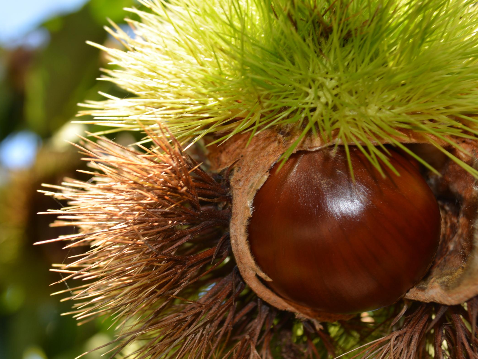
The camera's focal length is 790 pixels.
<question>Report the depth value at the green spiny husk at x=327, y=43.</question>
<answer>118 millimeters.</answer>
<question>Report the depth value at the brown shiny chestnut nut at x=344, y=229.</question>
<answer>118 millimeters.</answer>
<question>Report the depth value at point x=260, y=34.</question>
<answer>120 millimeters.</answer>
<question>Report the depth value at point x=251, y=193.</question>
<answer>127 millimeters.</answer>
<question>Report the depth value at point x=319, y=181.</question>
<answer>121 millimeters.</answer>
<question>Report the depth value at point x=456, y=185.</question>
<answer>126 millimeters.</answer>
